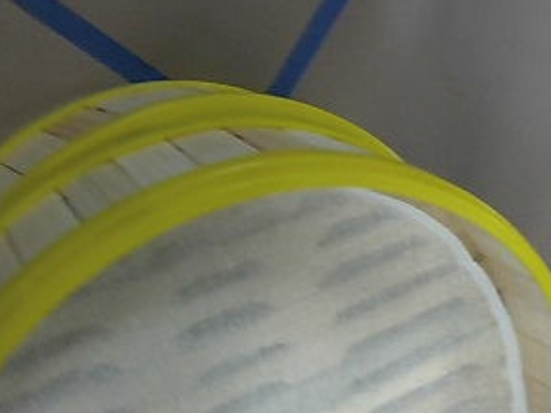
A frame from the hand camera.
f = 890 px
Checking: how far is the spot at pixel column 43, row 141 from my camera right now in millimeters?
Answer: The estimated depth of the spot at pixel column 43, row 141 from the camera is 305 mm.
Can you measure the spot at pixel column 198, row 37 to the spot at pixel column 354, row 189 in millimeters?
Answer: A straight line from the spot at pixel column 198, row 37 to the spot at pixel column 354, row 189 would be 113 mm long.
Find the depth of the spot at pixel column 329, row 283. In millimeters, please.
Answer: From the viewpoint of this photo, the spot at pixel column 329, row 283 is 288 mm away.
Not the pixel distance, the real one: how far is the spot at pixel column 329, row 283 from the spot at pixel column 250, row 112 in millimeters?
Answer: Straight-line distance, the spot at pixel column 329, row 283 to the spot at pixel column 250, row 112: 63 mm.
